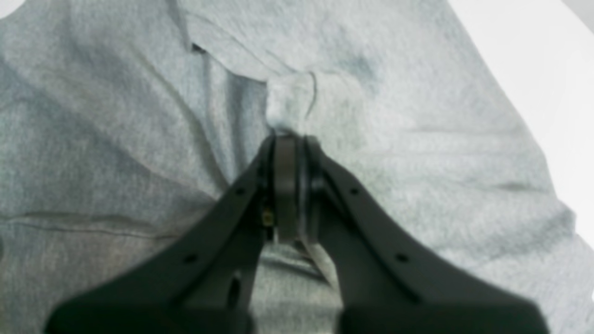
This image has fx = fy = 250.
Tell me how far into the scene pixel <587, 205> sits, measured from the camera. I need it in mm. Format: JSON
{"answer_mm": 201}
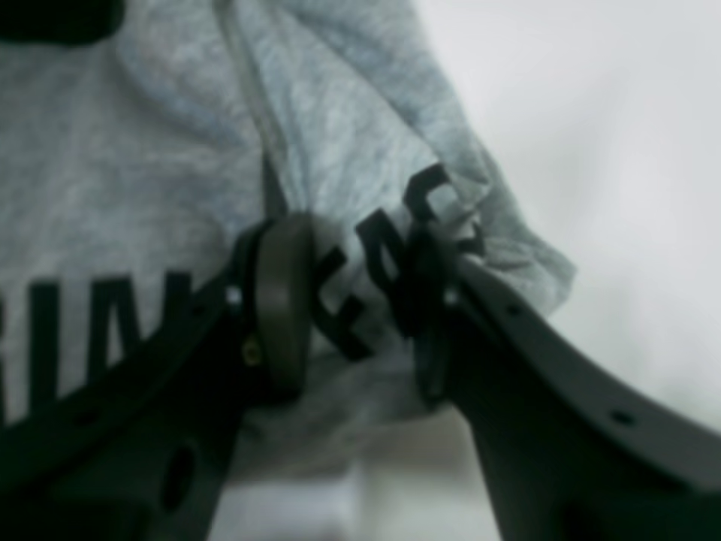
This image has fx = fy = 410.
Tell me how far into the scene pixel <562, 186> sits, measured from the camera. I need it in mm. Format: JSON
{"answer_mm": 121}
